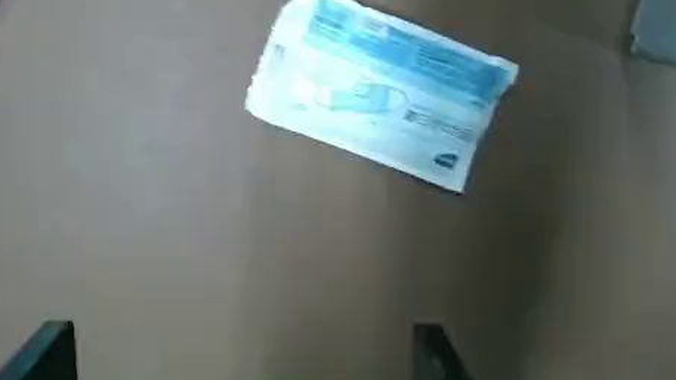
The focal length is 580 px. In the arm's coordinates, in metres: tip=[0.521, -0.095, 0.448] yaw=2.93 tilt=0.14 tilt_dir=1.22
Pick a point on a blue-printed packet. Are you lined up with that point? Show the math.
Blue-printed packet: at (352, 77)
Where the gripper would land: (285, 80)
Error right in the picture ≈ 0.067 m
Error up in the picture ≈ 0.003 m
Picture right, in the arm's axes = (cos(yaw), sin(yaw)) = (cos(2.93), sin(2.93)) = (-0.978, 0.210)
Picture up, in the arm's axes = (-sin(yaw), cos(yaw)) = (-0.210, -0.978)
Move = error right × picture right + error up × picture up = 0.067 × (-0.978, 0.210) + 0.003 × (-0.210, -0.978) = (-0.066, 0.011) m
Target = tip + move = (0.521, -0.095) + (-0.066, 0.011) = (0.455, -0.084) m
Length of the move = √((-0.066)² + 0.011²) = 0.067 m
Lined up (within 0.02 m)? 0.067 ≥ 0.02, so no
